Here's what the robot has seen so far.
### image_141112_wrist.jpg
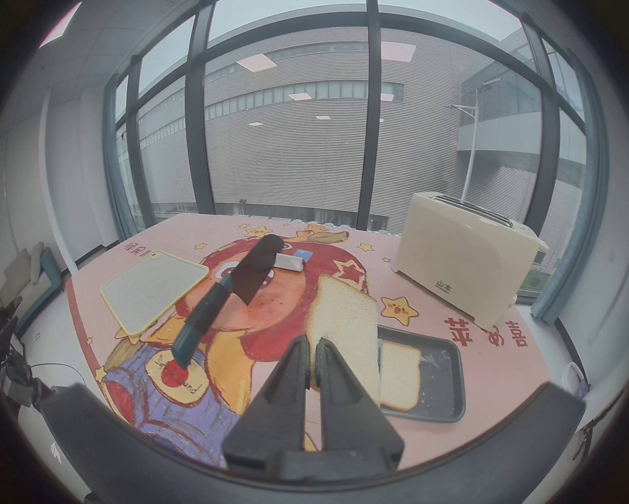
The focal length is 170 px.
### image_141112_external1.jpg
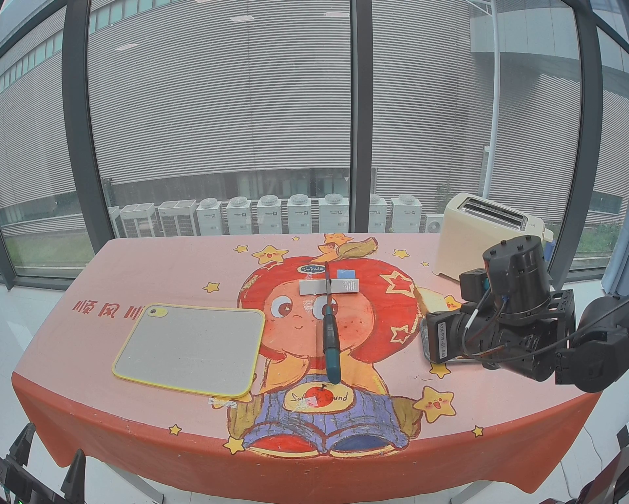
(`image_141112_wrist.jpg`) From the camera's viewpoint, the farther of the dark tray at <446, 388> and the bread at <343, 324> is the dark tray.
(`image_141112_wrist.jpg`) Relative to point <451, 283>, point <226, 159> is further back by 106.3 centimeters.
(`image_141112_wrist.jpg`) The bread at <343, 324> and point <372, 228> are 119.6 centimeters apart.
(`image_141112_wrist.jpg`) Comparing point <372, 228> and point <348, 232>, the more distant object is point <372, 228>.
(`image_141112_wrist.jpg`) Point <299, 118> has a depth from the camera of 100.9 centimeters.
